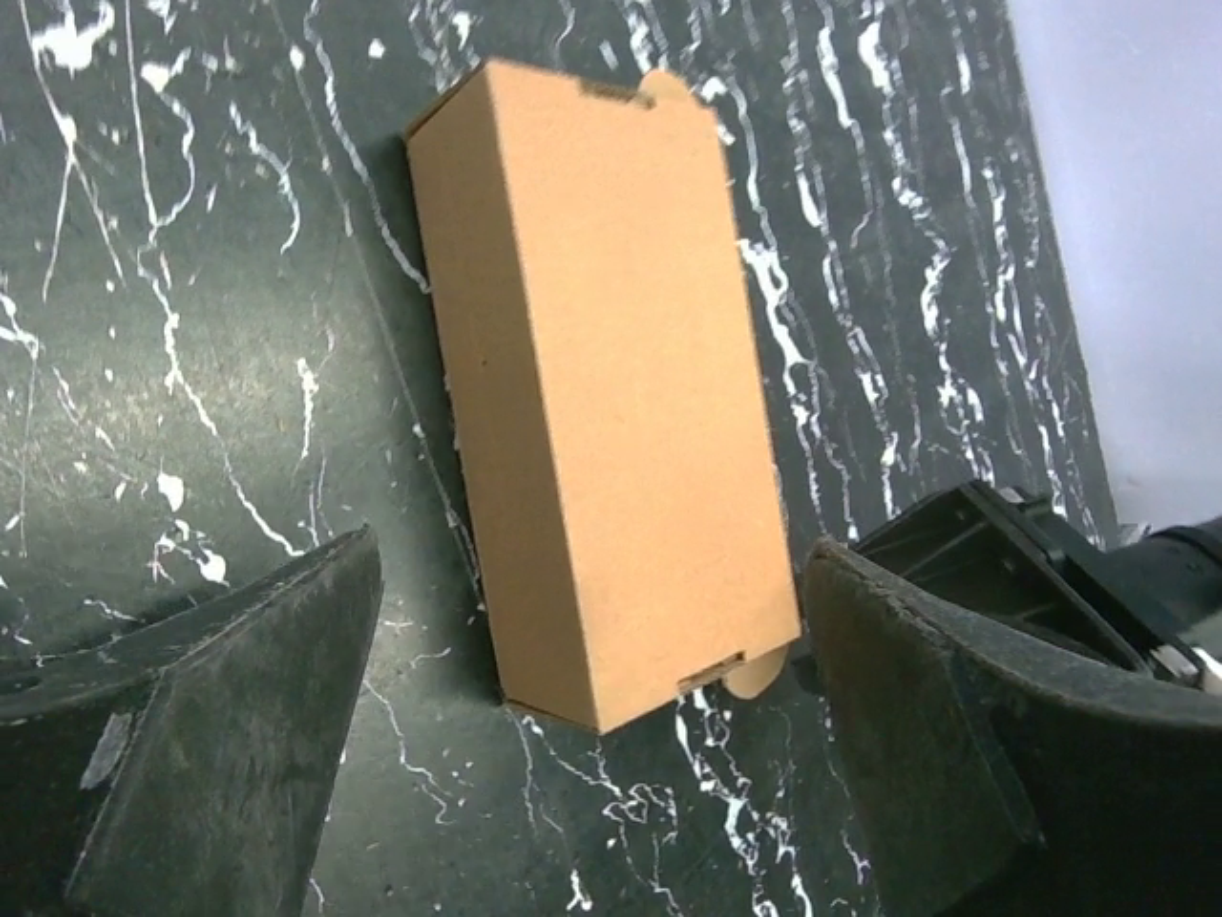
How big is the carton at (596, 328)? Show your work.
Physical size ≈ 18.1 cm
Endpoints: (551, 70), (662, 706)
Apparent size = √((662 − 551)² + (706 − 70)²) = 646 px
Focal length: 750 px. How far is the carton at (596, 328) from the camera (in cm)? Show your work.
Distance = focal length × physical size / apparent size = 750 × 18.1 / 646 = 21.0 cm
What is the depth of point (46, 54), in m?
0.175
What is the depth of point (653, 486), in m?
0.218
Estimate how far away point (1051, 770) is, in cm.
6.7
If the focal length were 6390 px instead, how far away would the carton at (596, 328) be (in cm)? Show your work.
Distance = focal length × physical size / apparent size = 6390 × 18.1 / 646 = 179.0 cm
